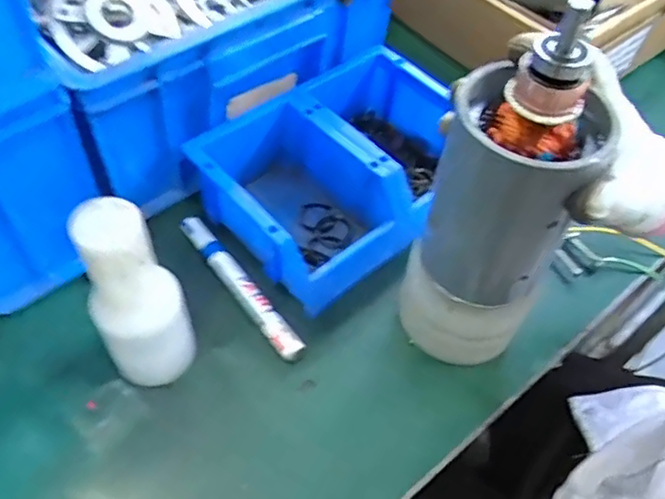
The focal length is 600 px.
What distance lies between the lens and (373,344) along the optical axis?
439 mm

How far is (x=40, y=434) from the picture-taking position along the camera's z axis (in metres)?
0.388

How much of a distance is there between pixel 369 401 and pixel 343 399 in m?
0.018

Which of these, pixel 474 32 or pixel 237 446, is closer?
pixel 237 446

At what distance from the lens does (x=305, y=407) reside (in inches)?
16.19

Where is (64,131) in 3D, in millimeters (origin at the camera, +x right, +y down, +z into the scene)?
(-161, -71, 361)

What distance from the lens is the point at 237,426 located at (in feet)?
1.310

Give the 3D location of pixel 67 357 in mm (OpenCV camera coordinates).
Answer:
(-181, 73, 408)

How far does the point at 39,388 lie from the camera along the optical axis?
0.399 m

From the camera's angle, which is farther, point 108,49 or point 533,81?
point 108,49

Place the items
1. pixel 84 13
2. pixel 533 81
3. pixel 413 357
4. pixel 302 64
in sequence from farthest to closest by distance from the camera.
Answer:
pixel 302 64, pixel 413 357, pixel 84 13, pixel 533 81

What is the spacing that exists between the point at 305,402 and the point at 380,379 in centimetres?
5.6

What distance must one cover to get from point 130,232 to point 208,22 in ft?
0.658

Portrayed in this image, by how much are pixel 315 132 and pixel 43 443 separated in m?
0.290

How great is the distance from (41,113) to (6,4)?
62 mm

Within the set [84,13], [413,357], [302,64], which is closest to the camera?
[84,13]

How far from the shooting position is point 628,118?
0.325 metres

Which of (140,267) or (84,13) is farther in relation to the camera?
(84,13)

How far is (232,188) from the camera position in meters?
0.419

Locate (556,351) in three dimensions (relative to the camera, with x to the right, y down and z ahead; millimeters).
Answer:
(169, 77, 452)

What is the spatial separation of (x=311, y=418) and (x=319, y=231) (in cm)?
15.5

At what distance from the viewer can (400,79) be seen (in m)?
0.519

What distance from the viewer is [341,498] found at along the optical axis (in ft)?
1.275
